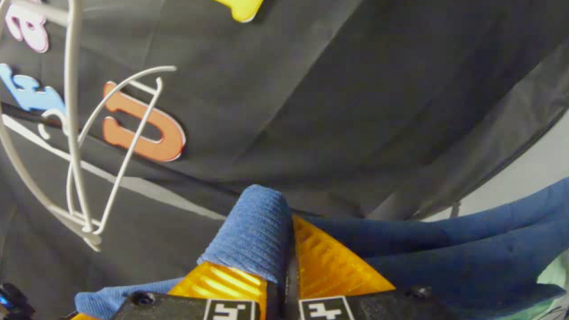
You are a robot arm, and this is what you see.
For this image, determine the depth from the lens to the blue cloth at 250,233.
around 123 millimetres
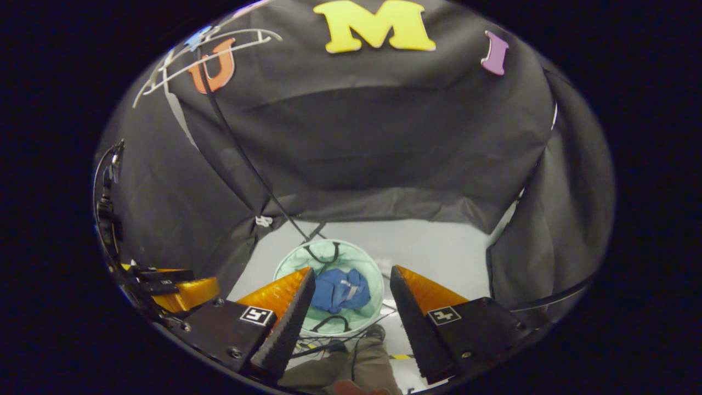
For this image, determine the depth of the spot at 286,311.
around 81 millimetres
